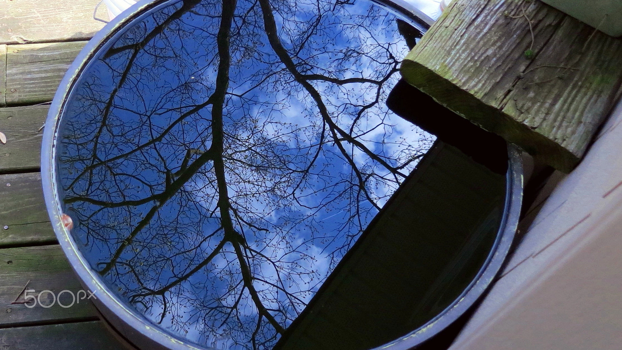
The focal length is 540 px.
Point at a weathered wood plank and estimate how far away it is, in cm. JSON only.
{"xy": [37, 70], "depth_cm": 113.0}
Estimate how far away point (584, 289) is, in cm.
48.4
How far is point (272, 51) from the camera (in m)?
0.867
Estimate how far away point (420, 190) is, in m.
0.781
